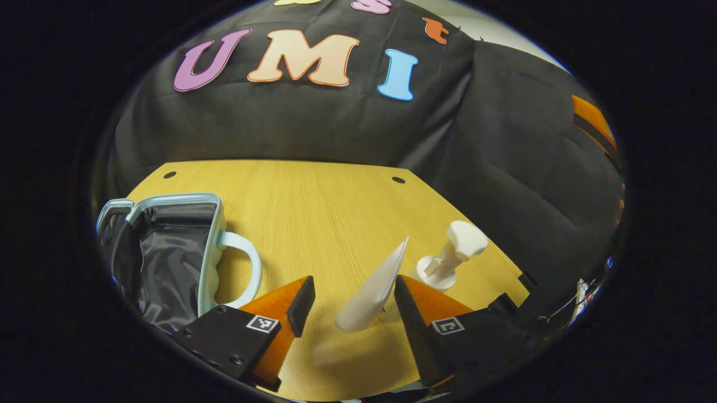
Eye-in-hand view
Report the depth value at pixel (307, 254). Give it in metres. 0.286
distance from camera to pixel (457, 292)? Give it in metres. 0.256
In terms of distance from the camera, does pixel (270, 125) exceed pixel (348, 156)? no
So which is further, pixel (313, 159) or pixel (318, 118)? pixel (313, 159)
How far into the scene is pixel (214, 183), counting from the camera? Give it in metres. 0.391
